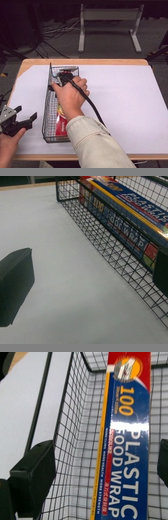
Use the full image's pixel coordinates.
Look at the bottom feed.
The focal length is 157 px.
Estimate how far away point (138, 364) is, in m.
0.18
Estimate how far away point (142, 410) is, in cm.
16.2
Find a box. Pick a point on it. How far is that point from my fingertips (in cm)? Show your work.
Where the fingertips would meet: at (105, 447), depth ≈ 11.2 cm
Box: at (128, 441), depth ≈ 15.6 cm
Forward = object depth - fingertip depth = 15.6 - 11.2 = 4.4 cm
Right of the fingertips ≈ 2.6 cm
Down from the fingertips ≈ -0.3 cm
Distance = sqrt(forward^2 + right^2 + down^2) = sqrt(4.4^2 + 2.6^2 + (-0.3)^2) = 5.1 cm
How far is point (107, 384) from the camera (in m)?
0.18
